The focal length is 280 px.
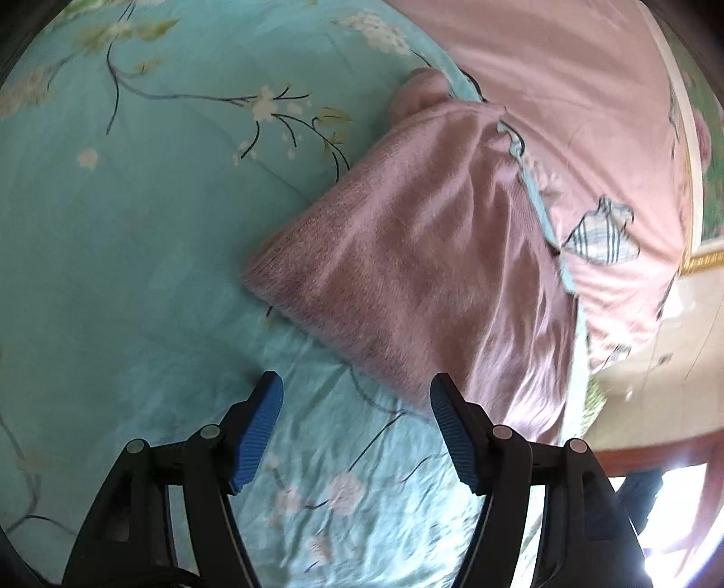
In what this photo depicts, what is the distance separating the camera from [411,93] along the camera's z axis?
18.2cm

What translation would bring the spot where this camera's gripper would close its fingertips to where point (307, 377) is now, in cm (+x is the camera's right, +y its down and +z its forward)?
(-2.6, 0.5, 1.0)

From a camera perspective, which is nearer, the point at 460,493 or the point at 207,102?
the point at 207,102

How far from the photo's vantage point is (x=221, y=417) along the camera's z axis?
10.8 centimetres

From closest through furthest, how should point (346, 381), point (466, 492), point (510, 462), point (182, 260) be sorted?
1. point (510, 462)
2. point (182, 260)
3. point (346, 381)
4. point (466, 492)

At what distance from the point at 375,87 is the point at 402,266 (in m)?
0.163

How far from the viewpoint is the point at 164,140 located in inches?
3.92

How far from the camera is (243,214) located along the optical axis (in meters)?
0.128

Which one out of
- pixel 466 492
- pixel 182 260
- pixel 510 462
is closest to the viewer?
pixel 510 462

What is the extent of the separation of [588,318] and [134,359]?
86.6 cm

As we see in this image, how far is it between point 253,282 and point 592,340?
90.4 cm

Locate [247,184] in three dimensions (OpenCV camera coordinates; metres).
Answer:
(-0.058, -0.062, 0.131)

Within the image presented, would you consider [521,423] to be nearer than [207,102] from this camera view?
No

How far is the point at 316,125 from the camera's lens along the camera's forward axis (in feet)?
0.519

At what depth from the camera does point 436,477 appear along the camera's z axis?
19.0cm

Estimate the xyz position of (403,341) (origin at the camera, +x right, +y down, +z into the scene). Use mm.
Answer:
(25, 21, 147)

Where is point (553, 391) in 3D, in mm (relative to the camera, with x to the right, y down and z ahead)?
(292, 134, 326)

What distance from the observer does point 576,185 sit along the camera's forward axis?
1.097ft

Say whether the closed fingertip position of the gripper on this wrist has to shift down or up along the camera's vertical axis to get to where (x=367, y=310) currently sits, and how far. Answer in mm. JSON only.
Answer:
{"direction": "up", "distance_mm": 31}

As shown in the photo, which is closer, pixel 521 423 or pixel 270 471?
pixel 270 471

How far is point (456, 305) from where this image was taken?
0.551 feet

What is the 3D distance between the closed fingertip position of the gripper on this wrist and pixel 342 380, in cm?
2.6

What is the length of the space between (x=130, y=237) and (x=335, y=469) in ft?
0.526

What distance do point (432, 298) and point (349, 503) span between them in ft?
0.449

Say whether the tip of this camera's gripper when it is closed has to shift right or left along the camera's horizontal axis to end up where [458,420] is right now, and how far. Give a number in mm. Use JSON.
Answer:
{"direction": "right", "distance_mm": 34}

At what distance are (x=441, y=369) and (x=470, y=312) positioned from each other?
0.137 feet

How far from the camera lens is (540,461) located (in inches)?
2.47
